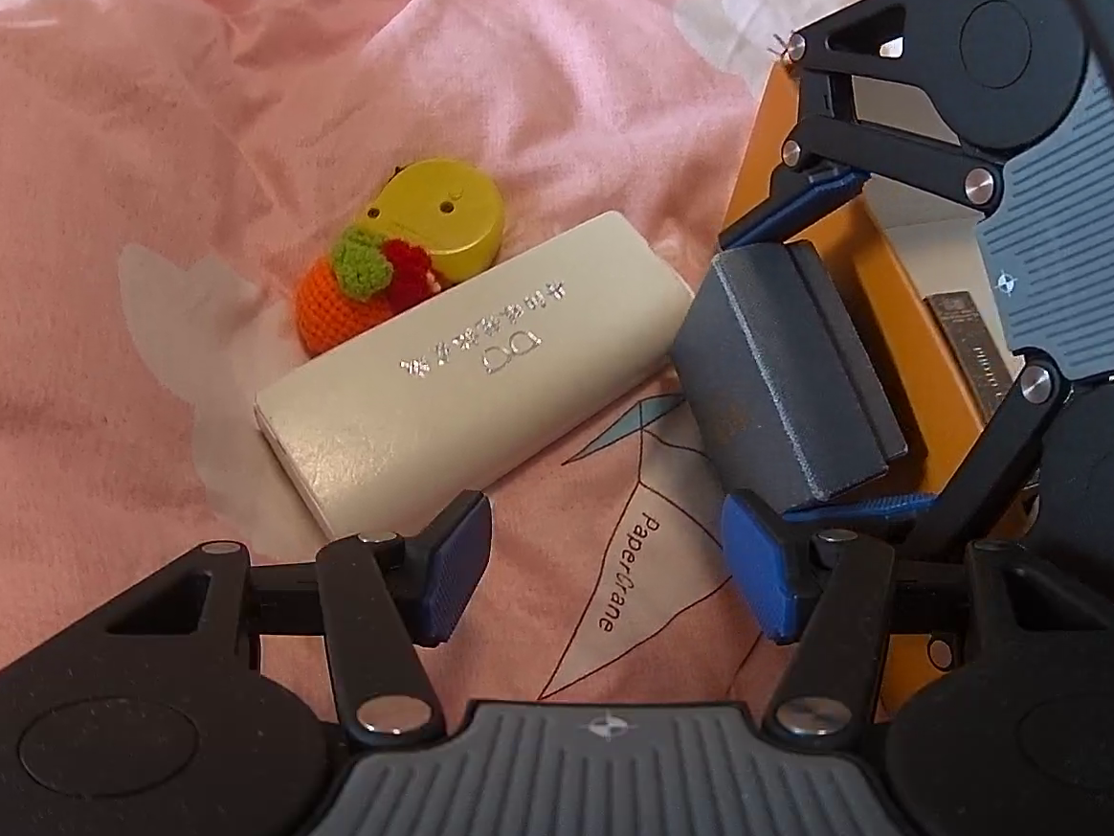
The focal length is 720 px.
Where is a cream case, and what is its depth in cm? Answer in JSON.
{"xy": [471, 368], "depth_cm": 22.5}
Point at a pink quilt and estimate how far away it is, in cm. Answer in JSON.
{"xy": [222, 33], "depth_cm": 28.0}
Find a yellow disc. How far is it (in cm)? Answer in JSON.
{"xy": [442, 219], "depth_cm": 27.2}
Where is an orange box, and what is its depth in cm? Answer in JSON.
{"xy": [892, 291], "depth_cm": 19.6}
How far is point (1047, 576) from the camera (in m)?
0.077
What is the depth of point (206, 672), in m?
0.060
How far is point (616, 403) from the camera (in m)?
0.264
